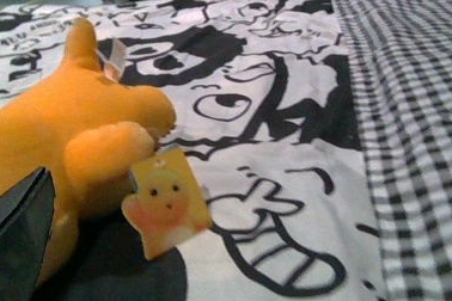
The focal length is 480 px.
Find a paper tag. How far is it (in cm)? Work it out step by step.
Location: (165, 209)
Edge pixels: (142, 162), (182, 242)
Apparent size = √((182 − 142)² + (242 − 162)²) = 89 px
Physical size ≈ 6.2 cm
Depth = focal length × physical size ÷ apparent size = 480 × 6.2 ÷ 89 = 33.4 cm
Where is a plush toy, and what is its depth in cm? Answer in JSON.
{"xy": [80, 126], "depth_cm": 34.3}
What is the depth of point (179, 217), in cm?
33.3
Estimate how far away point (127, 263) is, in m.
0.314
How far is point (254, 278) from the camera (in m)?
0.297
